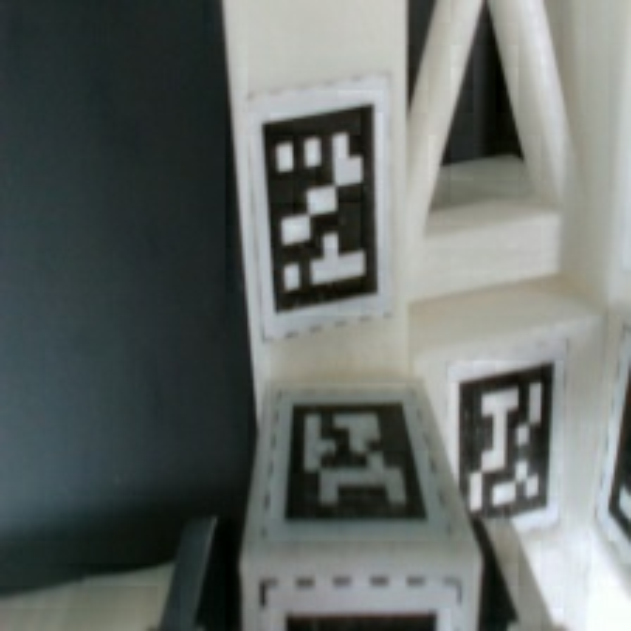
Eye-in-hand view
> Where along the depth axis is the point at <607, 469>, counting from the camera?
9.4 cm or so.
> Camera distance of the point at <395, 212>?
8.4 cm or so.
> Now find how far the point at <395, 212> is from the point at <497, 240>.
Best guess: 2.6 cm.
